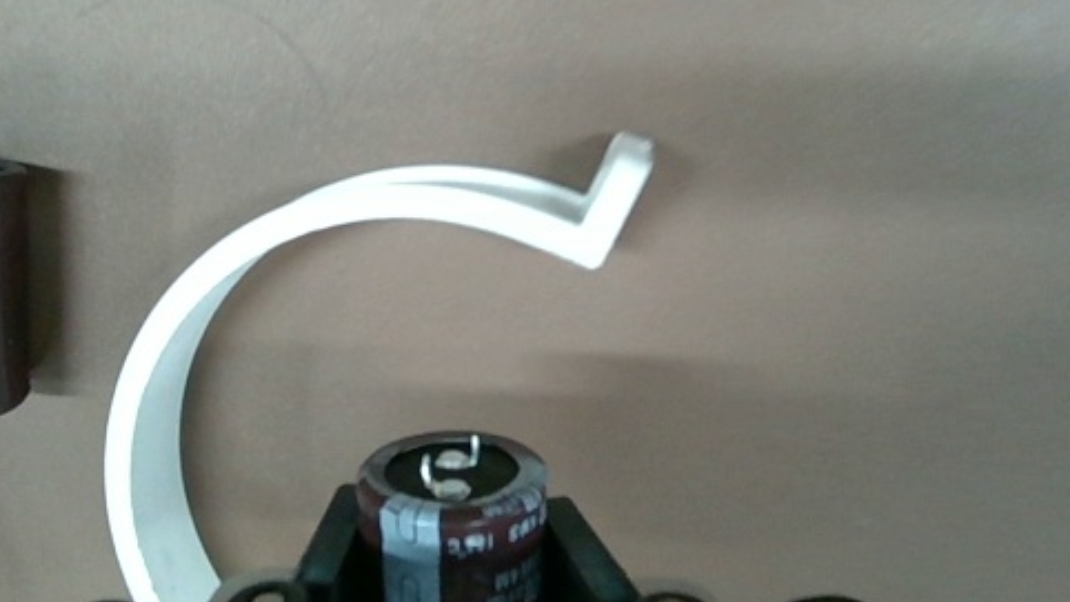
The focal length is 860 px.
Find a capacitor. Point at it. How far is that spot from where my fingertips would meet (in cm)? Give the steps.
Where the fingertips would meet: at (459, 566), depth ~ 16.4 cm
Capacitor: at (456, 589), depth ~ 12.6 cm
Ahead = object depth - fingertip depth = 12.6 - 16.4 = -3.8 cm
Right of the fingertips ~ 0.2 cm
Down from the fingertips ~ -1.1 cm
Straight-line distance = sqrt(ahead**2 + right**2 + down**2) = sqrt((-3.8)**2 + 0.2**2 + (-1.1)**2) = 4.0 cm
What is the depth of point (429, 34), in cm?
20.2
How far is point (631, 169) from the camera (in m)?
0.177
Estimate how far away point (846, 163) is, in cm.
19.9
